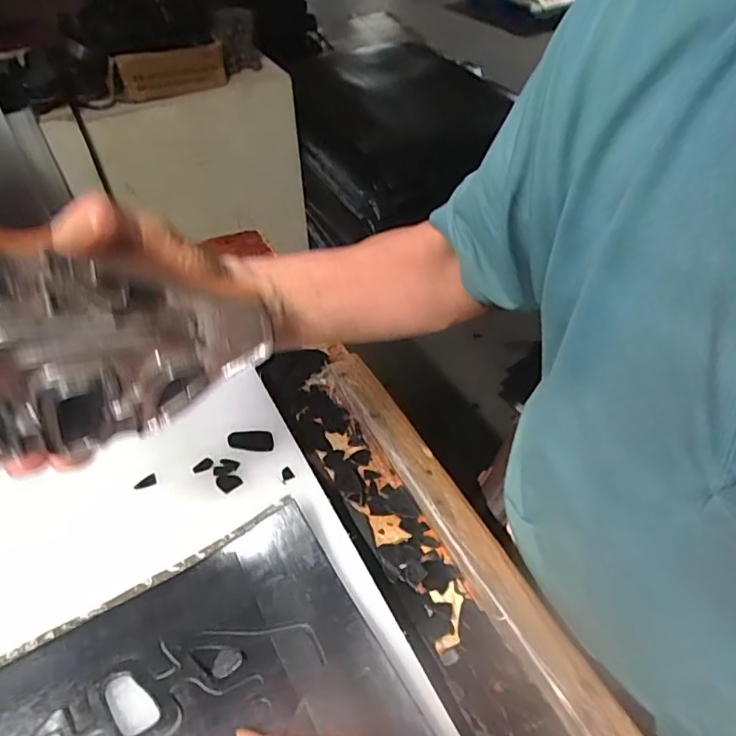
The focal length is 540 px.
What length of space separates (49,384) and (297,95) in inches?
60.18

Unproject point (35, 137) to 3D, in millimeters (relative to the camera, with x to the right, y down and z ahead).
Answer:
(-816, -567, 1325)

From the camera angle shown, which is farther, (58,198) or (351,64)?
(351,64)

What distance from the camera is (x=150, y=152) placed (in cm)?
156.6

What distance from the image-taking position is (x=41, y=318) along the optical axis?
259 millimetres

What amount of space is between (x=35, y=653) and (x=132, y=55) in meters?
1.43

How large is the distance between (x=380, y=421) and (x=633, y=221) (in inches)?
11.53

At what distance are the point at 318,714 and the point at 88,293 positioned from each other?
0.888 ft

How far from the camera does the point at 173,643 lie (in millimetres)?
342

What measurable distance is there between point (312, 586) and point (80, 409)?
0.620 feet

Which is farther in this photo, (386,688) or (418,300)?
(418,300)

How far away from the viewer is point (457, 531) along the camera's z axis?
1.366ft

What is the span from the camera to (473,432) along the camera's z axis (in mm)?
1684

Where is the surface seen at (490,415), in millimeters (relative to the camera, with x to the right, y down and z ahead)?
(382, 149, 1682)

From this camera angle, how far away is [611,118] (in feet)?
0.82

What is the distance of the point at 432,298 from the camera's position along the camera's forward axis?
1.365ft

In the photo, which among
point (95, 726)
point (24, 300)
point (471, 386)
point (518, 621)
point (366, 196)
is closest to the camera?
point (24, 300)

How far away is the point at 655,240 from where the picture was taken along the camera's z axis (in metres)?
0.23

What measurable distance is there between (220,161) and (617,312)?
64.18 inches

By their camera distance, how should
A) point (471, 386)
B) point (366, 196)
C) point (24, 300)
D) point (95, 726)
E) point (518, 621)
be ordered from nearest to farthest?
point (24, 300) → point (95, 726) → point (518, 621) → point (366, 196) → point (471, 386)

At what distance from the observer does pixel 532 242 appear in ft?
1.08

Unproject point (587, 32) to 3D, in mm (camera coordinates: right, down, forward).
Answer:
(103, -158, 254)

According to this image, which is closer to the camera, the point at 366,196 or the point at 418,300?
the point at 418,300
